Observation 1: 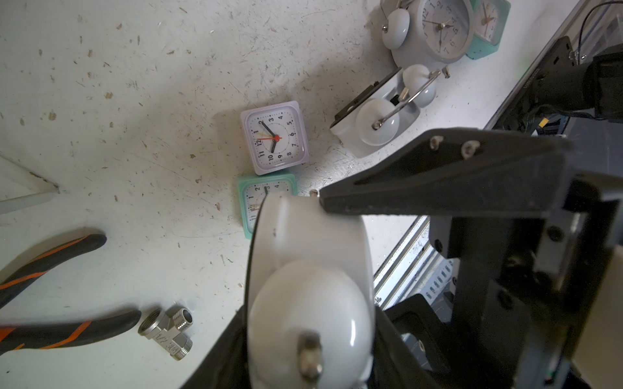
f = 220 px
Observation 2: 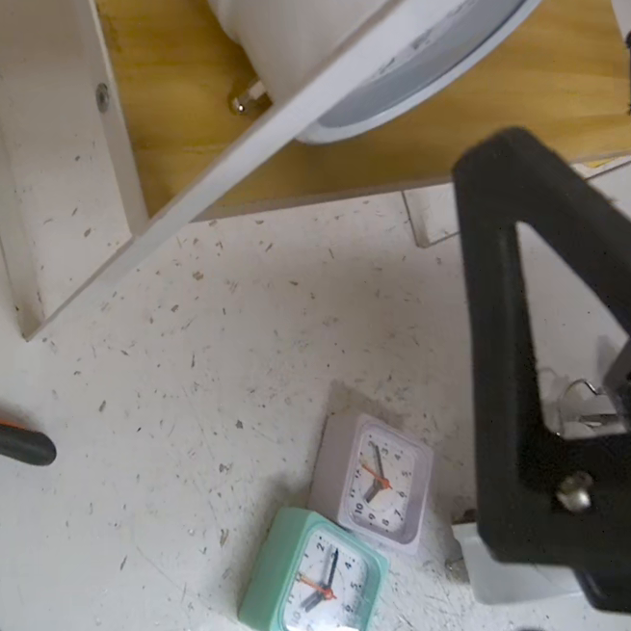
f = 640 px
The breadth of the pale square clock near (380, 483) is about 6.9 cm.
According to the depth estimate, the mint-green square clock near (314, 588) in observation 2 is 31.7 cm from the camera.
